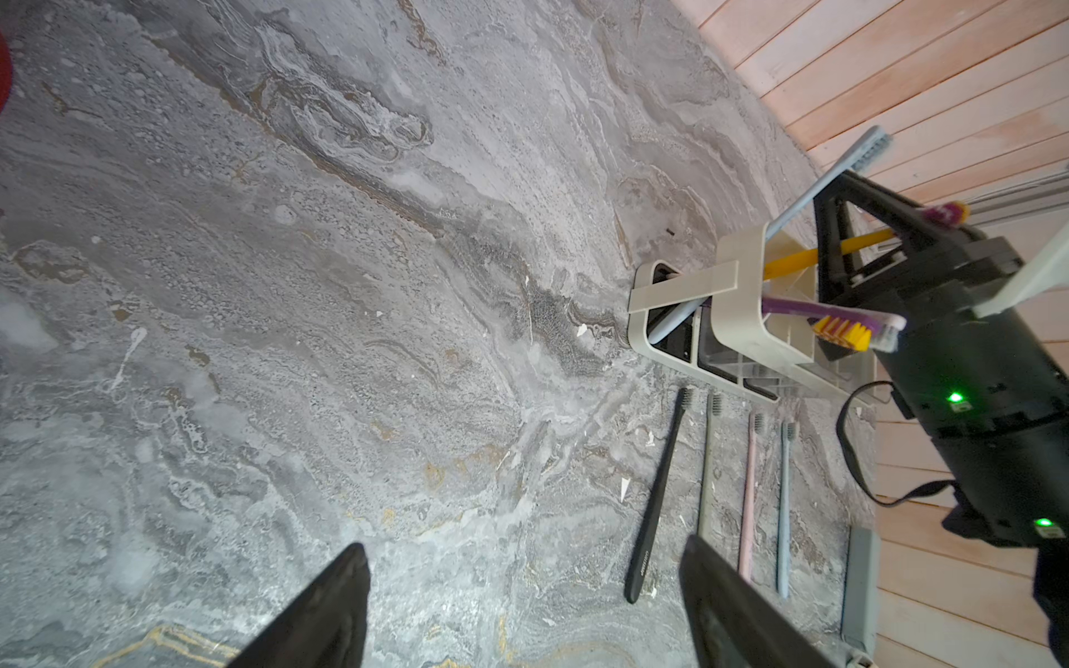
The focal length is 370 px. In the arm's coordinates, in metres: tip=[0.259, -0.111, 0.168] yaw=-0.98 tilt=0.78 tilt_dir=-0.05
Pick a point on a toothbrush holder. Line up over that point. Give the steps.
Toothbrush holder: at (682, 289)
Where the gripper would land: (393, 462)
Error right in the image ≈ 0.199 m
Error up in the image ≈ 0.113 m
Image right, in the arm's axes = (cos(yaw), sin(yaw)) = (cos(-0.98), sin(-0.98)) = (0.557, -0.830)
Image up, in the arm's axes = (-sin(yaw), cos(yaw)) = (0.830, 0.557)
Move = error right × image right + error up × image up = 0.199 × (0.557, -0.830) + 0.113 × (0.830, 0.557) = (0.205, -0.102) m
New position = tip + move = (0.259, -0.111) + (0.205, -0.102) = (0.464, -0.213) m
Length of the move = √(0.205² + (-0.102)²) = 0.229 m
Lined up before the move (within 0.02 m)? 0.229 ≥ 0.02, so no
